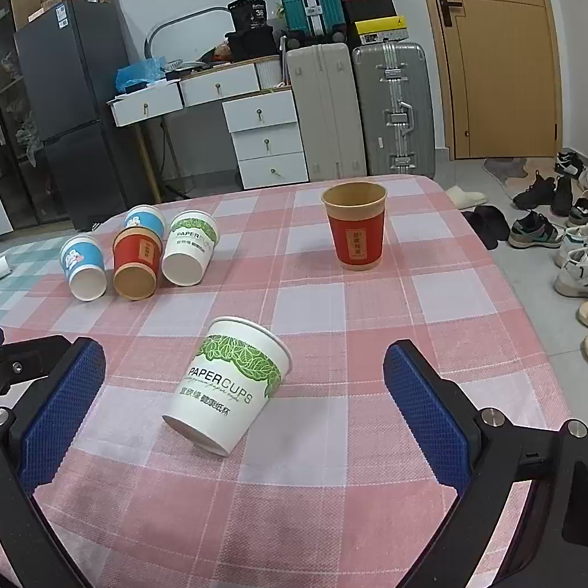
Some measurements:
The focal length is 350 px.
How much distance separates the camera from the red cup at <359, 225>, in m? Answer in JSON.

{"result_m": 0.353}

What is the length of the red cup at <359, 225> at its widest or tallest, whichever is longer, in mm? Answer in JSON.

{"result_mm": 105}

